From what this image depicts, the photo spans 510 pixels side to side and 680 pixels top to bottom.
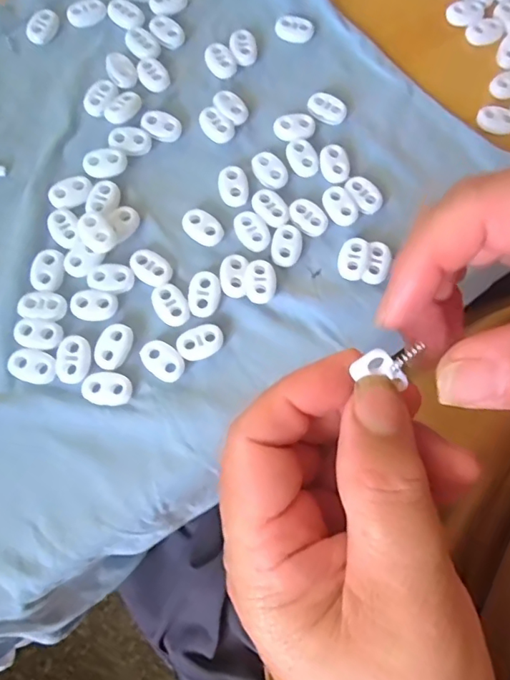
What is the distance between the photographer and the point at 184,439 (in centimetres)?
23.5

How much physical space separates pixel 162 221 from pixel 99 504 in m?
0.141

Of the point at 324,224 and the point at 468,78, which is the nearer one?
the point at 324,224

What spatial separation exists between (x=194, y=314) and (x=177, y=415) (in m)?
0.050

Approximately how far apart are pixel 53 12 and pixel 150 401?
0.237 meters

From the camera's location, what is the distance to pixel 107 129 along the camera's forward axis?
0.899 feet

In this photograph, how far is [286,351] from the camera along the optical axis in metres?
0.251

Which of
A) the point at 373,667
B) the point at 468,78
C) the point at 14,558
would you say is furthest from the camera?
the point at 468,78

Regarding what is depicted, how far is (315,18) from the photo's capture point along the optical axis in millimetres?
299

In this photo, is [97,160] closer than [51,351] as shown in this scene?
No

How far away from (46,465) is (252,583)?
0.134 metres

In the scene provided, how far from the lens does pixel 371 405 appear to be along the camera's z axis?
5.66 inches

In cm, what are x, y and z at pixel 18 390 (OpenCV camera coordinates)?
(-10.9, 2.3, 23.8)

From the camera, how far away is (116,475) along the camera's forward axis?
23.1 centimetres

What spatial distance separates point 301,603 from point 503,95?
0.292 meters

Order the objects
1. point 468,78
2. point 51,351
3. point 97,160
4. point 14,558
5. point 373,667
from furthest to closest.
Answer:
point 468,78 > point 97,160 > point 51,351 > point 14,558 > point 373,667

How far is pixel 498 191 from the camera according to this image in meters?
0.127

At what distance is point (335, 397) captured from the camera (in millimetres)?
147

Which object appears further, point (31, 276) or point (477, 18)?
point (477, 18)

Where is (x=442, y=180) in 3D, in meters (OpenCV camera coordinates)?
(0.101, -0.086, 0.276)

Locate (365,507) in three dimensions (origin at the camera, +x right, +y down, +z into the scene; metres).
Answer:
(0.028, 0.043, 0.132)

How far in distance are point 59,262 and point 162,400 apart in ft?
0.284

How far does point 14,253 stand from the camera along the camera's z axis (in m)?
0.255
